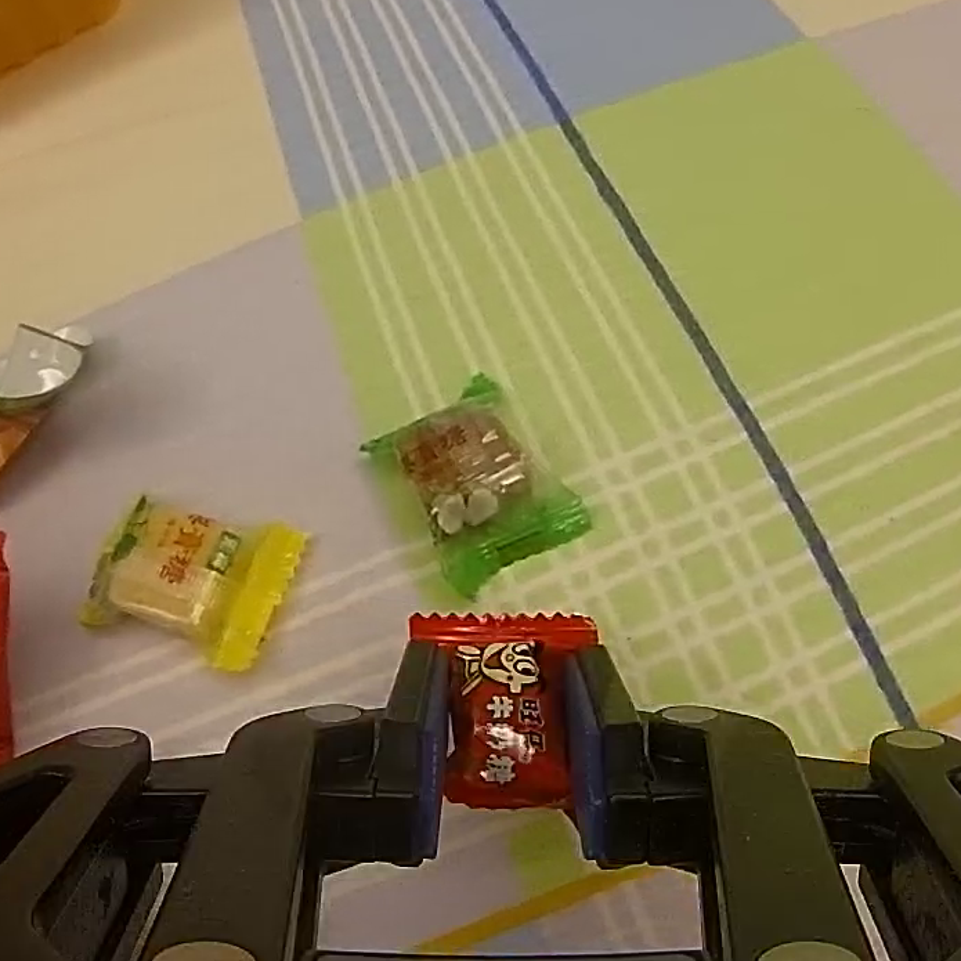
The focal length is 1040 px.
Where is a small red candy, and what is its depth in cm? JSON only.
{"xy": [502, 711], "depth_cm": 13.5}
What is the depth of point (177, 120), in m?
0.289
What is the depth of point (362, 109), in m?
0.279
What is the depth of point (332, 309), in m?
0.240
